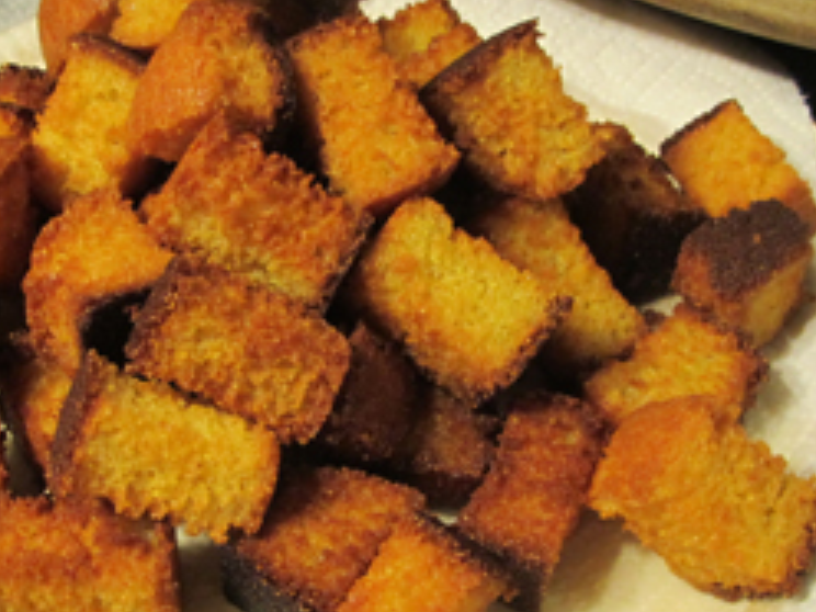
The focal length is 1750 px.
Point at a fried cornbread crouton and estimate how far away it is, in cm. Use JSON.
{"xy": [712, 501], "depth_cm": 35.1}
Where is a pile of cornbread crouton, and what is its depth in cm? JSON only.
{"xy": [304, 320], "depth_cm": 36.3}
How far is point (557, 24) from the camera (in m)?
0.468
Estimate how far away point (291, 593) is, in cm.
35.7
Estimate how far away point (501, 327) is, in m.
0.377
